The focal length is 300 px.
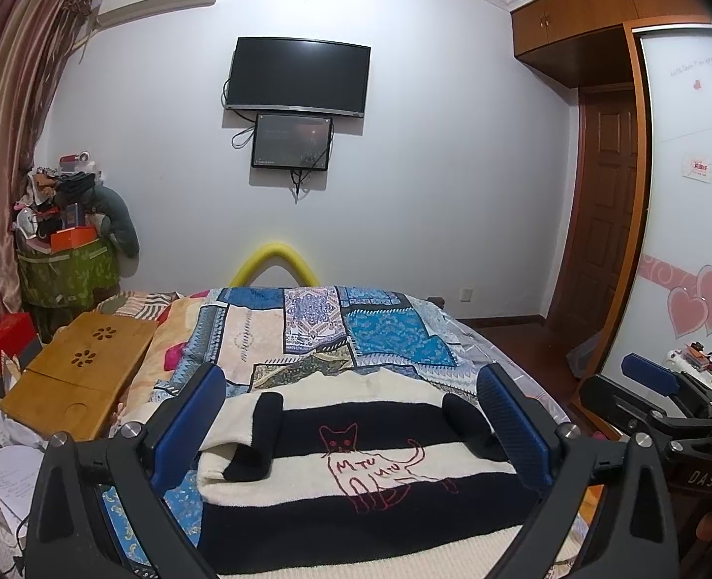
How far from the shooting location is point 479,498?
250 mm

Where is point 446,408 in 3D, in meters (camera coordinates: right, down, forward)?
(0.151, 0.201, 0.466)

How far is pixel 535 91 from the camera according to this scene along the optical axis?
1.58m

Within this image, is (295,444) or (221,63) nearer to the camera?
(295,444)

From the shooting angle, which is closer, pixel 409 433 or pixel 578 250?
pixel 409 433

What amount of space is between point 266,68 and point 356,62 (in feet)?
1.57

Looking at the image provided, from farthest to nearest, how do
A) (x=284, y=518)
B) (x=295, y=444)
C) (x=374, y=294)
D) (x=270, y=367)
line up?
1. (x=374, y=294)
2. (x=270, y=367)
3. (x=295, y=444)
4. (x=284, y=518)

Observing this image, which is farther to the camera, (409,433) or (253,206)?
(253,206)

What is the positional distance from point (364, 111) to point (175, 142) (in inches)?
41.83

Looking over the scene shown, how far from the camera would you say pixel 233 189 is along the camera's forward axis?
1.47 meters

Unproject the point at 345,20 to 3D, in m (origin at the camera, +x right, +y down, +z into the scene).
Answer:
(-0.054, -1.532, 1.223)

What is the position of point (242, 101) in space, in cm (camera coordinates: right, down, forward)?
(-58.0, -95.6, 125.3)

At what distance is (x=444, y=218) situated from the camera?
1.78 m

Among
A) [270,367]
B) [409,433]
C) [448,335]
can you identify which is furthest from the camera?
[448,335]

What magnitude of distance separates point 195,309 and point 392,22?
1.85 m

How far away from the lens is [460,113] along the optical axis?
1.56 metres

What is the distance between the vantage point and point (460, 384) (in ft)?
2.08

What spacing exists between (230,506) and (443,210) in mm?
1810

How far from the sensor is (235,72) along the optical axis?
118.0cm

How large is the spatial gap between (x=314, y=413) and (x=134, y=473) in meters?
0.42

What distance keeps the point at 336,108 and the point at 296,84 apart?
252mm

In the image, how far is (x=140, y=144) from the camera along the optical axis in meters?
1.24

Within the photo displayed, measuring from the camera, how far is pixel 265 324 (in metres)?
0.81
